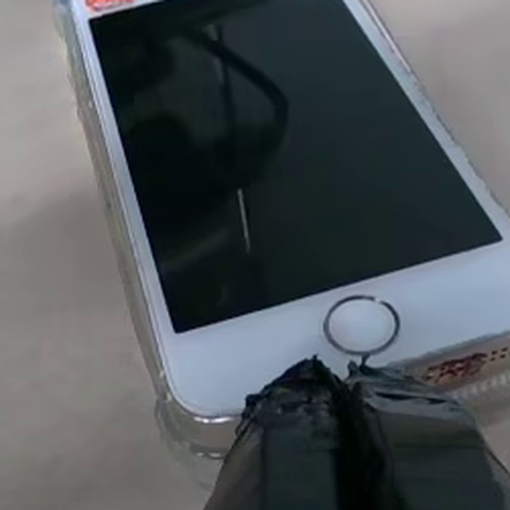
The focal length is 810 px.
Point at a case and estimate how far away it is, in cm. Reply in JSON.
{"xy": [492, 374], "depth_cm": 11.4}
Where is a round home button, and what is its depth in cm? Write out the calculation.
Location: (360, 324)
Opposite edges: (324, 325), (399, 325)
Apparent span = 399 - 324 = 75 px
Physical span ≈ 1.0 cm
Distance from the camera = focal length · physical span / apparent span = 810 · 1.0 / 75 = 10.8 cm
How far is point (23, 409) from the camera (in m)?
0.12
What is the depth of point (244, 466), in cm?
7.6
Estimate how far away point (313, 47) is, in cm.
14.7
